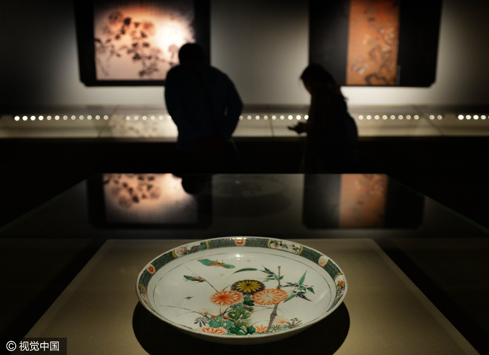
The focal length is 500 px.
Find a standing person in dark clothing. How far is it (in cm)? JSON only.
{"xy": [202, 112], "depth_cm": 358.2}
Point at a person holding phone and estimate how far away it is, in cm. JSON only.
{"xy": [327, 126], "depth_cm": 347.2}
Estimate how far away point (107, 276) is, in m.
1.532
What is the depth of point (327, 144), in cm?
344.8
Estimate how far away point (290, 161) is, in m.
4.298
